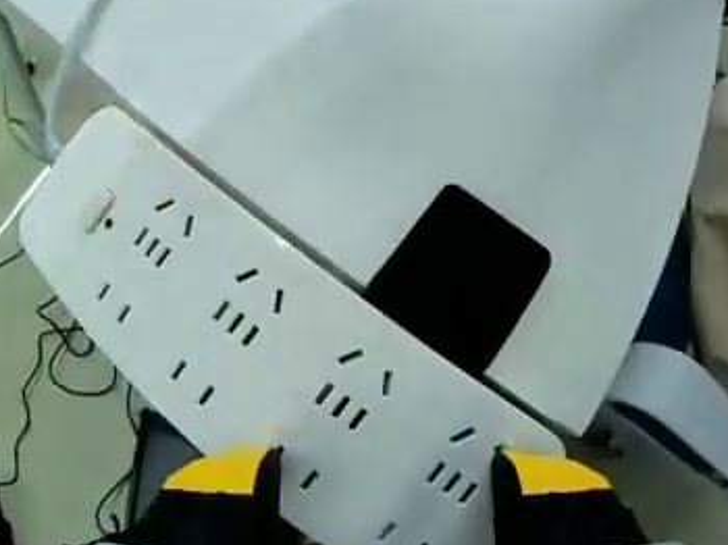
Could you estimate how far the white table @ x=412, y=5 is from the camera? 0.189 metres
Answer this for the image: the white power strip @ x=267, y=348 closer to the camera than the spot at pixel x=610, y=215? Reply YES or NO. YES
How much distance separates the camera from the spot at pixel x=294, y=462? 0.125 metres
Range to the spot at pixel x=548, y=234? 0.158 metres
